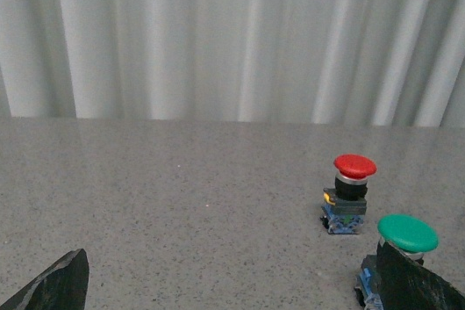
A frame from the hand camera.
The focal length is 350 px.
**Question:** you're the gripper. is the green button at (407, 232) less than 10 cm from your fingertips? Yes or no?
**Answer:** no

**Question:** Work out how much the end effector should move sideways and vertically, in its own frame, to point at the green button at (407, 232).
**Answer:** right: 14.1 cm / down: 8.7 cm

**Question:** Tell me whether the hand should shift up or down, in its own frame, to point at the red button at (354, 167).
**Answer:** down

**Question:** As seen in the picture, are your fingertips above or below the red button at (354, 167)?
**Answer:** below

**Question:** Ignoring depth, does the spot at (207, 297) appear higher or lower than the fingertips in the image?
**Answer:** lower

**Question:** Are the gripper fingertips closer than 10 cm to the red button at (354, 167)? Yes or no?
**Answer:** no

